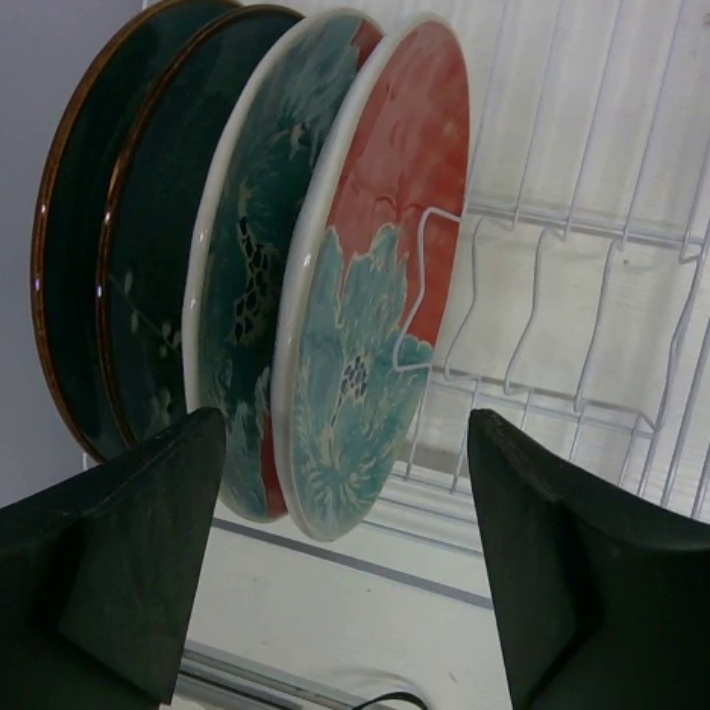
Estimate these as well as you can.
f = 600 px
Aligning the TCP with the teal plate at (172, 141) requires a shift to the left.
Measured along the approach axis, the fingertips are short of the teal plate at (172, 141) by 3.3 inches.
